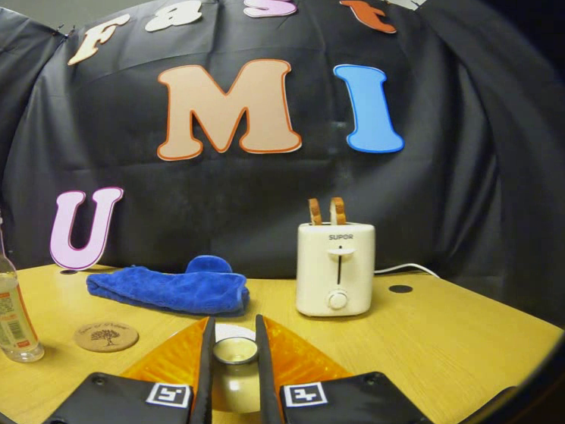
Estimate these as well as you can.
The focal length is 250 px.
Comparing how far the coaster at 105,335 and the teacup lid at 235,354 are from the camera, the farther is the coaster.
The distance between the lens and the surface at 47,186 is fifty-nine centimetres.
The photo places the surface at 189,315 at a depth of thirty-six centimetres.
